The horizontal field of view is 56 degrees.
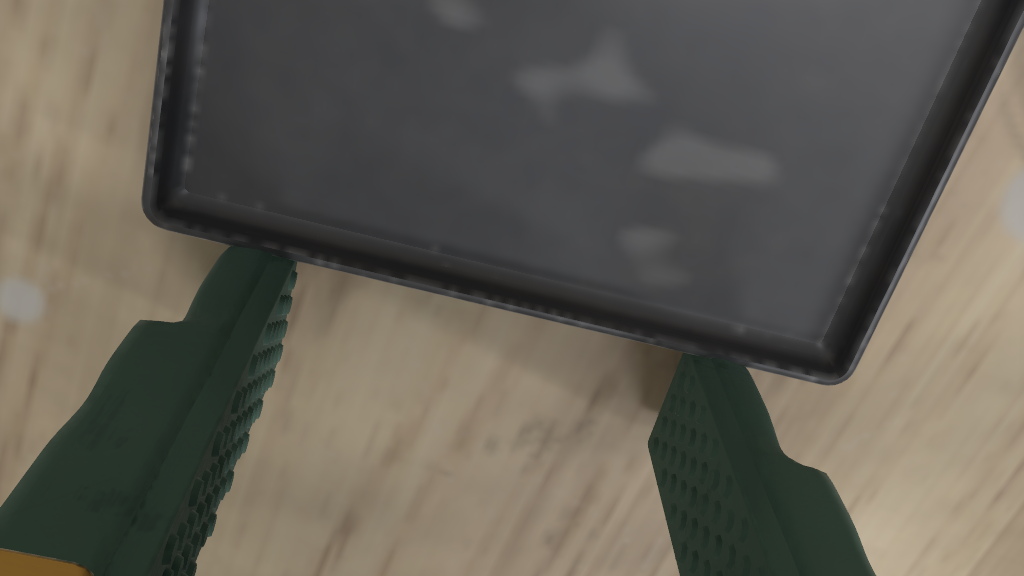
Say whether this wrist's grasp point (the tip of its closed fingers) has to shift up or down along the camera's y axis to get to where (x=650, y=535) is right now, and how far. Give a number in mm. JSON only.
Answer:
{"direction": "down", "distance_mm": 35}

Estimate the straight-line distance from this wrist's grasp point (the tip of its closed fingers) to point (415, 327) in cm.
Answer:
1.2

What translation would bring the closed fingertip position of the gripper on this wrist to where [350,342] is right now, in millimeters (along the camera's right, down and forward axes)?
(-21, -1, 4)

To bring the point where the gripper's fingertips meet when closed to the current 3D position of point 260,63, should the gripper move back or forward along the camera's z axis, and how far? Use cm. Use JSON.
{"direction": "back", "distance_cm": 1.9}

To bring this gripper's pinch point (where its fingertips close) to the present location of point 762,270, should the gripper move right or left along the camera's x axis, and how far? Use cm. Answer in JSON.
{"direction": "right", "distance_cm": 4.3}

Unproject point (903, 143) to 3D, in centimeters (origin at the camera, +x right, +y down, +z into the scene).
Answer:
(5.7, -2.1, 14.0)

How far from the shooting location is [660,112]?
137 millimetres

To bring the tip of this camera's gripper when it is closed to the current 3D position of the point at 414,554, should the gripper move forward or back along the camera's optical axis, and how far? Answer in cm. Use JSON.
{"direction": "forward", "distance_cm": 2.3}

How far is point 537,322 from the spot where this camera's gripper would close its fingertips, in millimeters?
10

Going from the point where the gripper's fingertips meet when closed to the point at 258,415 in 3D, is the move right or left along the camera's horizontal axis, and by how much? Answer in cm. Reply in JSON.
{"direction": "left", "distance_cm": 3.1}

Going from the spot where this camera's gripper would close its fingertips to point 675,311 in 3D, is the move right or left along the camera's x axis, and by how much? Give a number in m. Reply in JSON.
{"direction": "right", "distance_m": 0.030}

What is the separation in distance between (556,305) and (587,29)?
0.041 metres

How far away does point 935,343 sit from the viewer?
15.8cm

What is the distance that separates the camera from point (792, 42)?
133 mm

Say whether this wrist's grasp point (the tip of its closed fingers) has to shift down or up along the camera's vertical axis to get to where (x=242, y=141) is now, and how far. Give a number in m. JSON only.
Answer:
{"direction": "up", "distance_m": 0.031}

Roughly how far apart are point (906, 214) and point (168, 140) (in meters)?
0.107

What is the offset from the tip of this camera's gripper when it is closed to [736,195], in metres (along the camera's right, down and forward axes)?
(0.038, -0.024, -0.010)

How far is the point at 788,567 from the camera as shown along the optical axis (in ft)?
0.348

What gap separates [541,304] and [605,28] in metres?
0.041

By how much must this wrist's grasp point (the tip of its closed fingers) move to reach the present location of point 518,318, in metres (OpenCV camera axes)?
(0.006, -0.005, 0.002)
